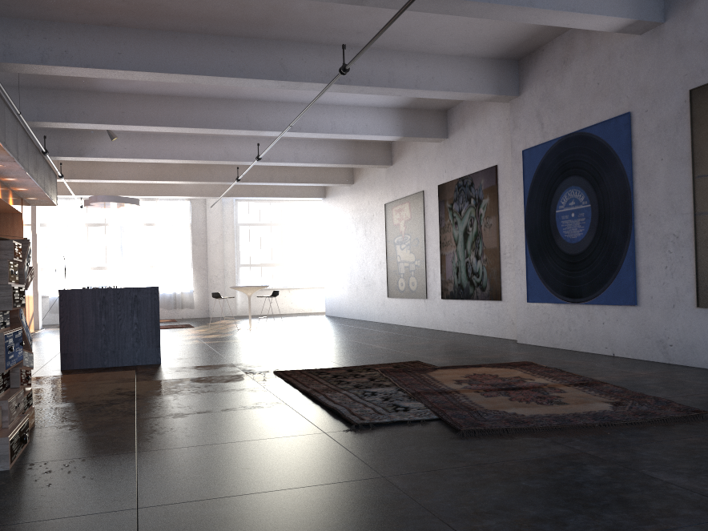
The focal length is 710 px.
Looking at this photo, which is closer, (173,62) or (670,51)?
(670,51)

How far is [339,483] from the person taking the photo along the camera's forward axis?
326cm

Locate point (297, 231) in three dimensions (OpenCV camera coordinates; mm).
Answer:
(-1879, -1147, 23804)

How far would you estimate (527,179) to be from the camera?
9687mm

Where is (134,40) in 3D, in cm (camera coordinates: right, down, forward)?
(-255, -261, 840)

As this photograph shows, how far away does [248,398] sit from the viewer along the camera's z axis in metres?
5.87

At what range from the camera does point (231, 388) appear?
21.4ft

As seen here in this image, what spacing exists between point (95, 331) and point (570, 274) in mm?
5862

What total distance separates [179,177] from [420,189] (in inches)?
245

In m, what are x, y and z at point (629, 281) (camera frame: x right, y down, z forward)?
(3.03, 0.18, 7.68)

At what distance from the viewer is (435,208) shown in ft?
43.6

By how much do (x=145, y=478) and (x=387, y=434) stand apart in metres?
1.45

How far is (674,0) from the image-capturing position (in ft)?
22.9

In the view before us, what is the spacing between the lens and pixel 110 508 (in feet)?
9.96

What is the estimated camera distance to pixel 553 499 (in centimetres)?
289

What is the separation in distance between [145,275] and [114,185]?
380 centimetres

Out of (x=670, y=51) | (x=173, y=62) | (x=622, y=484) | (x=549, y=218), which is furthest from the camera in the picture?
(x=549, y=218)

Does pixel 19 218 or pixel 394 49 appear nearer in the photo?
pixel 394 49

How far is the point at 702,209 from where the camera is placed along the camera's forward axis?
6639 millimetres

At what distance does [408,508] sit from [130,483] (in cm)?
140

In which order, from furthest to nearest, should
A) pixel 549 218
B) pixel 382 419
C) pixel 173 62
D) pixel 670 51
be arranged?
pixel 549 218, pixel 173 62, pixel 670 51, pixel 382 419

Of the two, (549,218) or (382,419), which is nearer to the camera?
(382,419)

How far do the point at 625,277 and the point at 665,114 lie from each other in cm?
179
